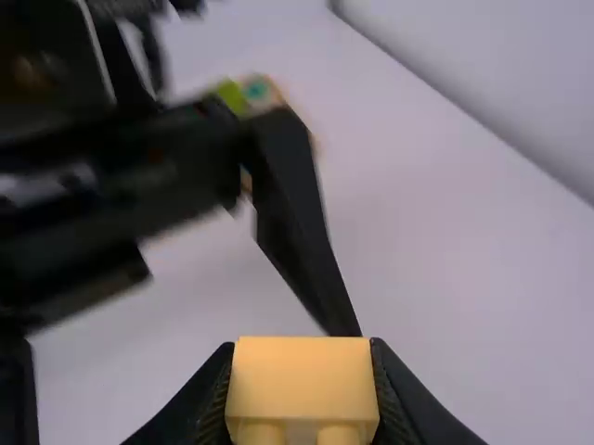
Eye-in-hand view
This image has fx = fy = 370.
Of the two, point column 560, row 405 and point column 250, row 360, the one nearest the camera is point column 250, row 360.
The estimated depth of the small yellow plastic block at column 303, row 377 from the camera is 3.1 inches.
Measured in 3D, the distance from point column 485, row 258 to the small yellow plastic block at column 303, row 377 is 13.0 inches.
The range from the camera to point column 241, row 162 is 5.6 inches.
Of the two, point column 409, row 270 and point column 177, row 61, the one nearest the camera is point column 409, row 270.
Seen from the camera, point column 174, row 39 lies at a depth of 27.9 inches.
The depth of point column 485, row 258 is 13.9 inches.
